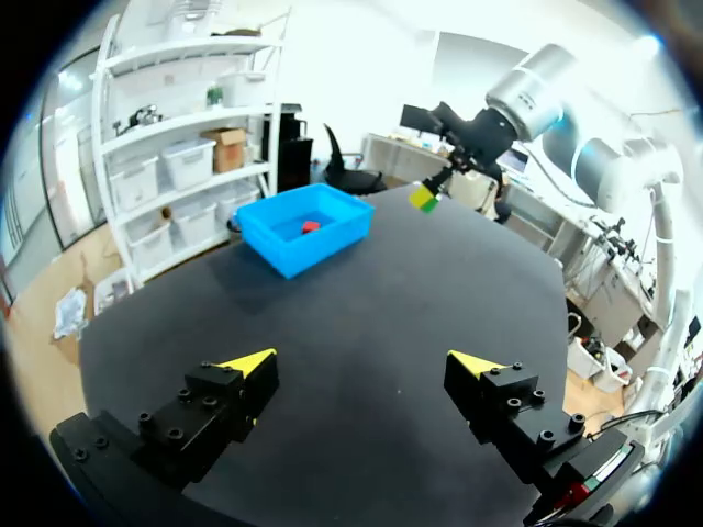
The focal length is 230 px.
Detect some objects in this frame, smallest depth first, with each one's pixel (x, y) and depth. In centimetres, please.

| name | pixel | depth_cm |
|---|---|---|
| blue plastic bin | [271, 226] | 47.2 |
| white storage bin | [188, 164] | 88.3 |
| brown cardboard box | [229, 148] | 107.5 |
| white storage bin | [194, 217] | 112.8 |
| white metal shelf | [181, 254] | 114.5 |
| white storage bin | [230, 198] | 132.4 |
| black office chair | [355, 182] | 159.4 |
| black computer monitor | [419, 119] | 267.5 |
| white desk | [402, 160] | 307.0 |

